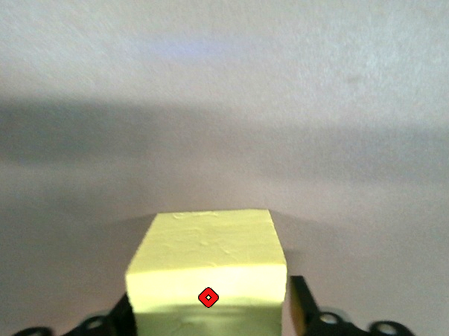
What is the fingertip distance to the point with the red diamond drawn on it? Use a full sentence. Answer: The gap from the gripper tips to the point with the red diamond drawn on it is around 5cm.
